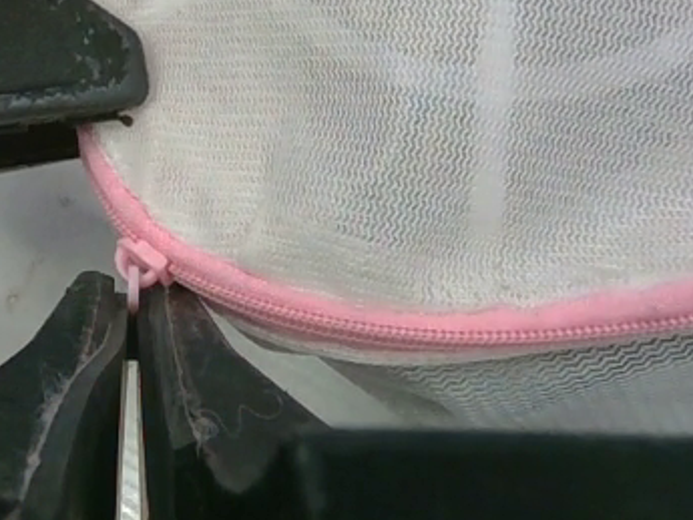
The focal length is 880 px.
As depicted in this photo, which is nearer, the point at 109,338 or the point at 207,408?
the point at 207,408

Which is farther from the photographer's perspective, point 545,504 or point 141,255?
point 141,255

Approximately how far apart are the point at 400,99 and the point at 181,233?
0.130 ft

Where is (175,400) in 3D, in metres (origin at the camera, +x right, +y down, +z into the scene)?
(-0.018, 0.015, 0.091)

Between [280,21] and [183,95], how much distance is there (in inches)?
0.78

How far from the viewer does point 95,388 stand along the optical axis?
94 mm

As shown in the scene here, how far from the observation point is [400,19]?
134 mm

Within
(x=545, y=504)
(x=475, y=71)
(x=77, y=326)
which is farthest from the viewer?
(x=475, y=71)

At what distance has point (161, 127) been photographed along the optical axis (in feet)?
0.463

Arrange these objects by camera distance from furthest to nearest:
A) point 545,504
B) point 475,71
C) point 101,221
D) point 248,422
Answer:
point 101,221, point 475,71, point 248,422, point 545,504

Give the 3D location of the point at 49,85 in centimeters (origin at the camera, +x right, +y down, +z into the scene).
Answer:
(-4.7, -2.7, 13.0)

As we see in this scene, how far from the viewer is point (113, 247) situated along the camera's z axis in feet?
0.866

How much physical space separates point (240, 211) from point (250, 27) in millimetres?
30

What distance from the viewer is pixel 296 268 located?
0.446 ft

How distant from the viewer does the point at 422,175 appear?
0.134 meters

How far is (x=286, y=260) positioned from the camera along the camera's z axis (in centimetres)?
13.6

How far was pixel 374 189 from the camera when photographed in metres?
0.135

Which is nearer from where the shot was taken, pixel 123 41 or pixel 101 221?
pixel 123 41

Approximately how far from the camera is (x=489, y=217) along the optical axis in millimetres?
134

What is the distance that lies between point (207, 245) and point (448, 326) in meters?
0.038

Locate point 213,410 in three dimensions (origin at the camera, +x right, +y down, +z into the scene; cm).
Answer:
(-1.3, 1.5, 8.8)

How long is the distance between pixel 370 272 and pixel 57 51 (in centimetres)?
6.0
